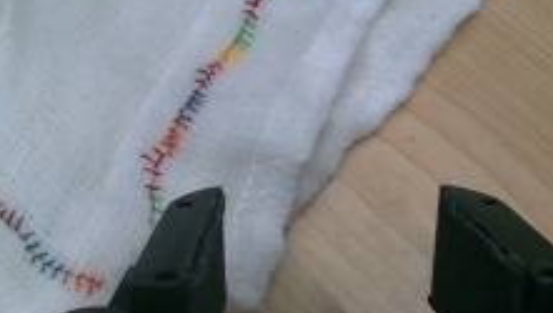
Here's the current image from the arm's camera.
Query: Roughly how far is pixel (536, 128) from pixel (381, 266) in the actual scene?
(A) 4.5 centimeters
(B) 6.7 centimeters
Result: B
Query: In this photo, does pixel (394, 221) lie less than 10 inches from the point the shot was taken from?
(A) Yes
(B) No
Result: A
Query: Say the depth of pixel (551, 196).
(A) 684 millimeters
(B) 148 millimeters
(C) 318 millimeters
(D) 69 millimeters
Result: B
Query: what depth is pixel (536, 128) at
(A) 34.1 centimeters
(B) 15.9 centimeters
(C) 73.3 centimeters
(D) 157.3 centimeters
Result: B
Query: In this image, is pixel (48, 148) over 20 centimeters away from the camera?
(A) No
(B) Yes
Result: A
